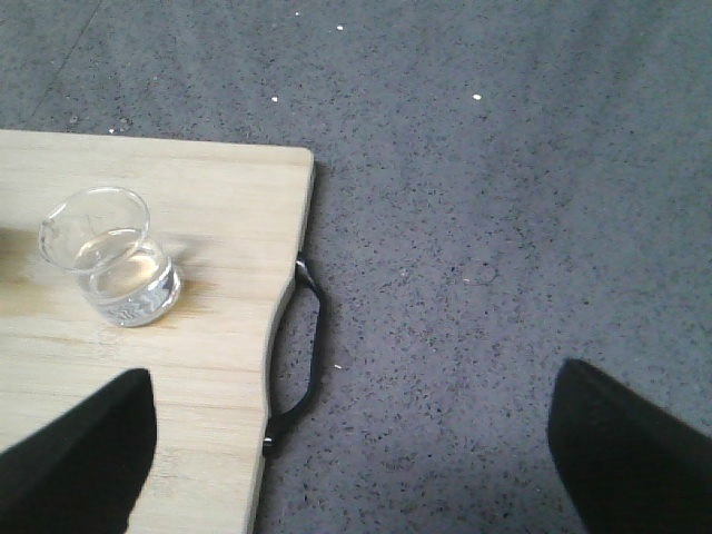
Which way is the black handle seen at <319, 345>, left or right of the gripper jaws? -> left
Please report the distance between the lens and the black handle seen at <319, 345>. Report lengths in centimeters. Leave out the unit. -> 29.6
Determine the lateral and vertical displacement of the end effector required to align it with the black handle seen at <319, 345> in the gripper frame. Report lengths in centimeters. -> left: 2.0, then down: 7.9
